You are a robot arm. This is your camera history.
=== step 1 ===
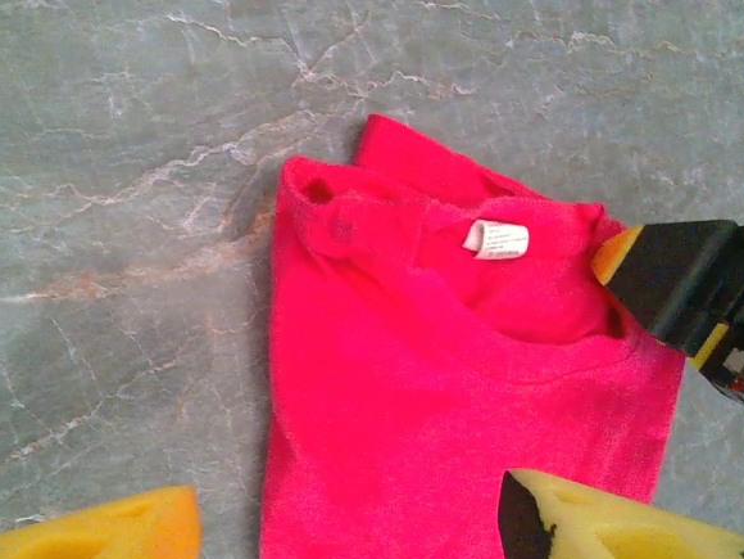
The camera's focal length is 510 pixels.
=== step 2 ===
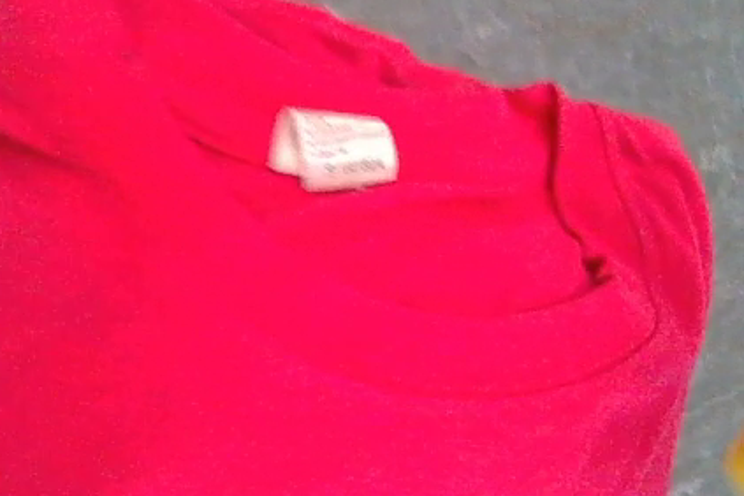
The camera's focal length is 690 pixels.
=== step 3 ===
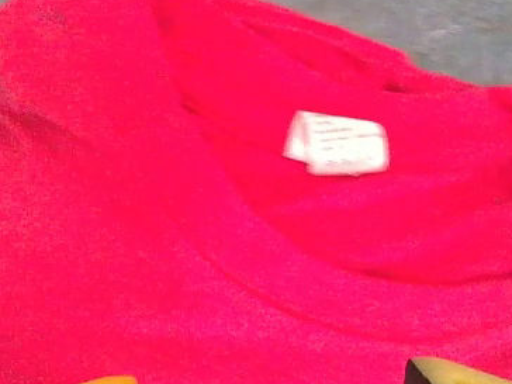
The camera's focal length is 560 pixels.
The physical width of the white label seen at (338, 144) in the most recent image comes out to 18 mm.
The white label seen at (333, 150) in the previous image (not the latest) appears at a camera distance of 174 mm.
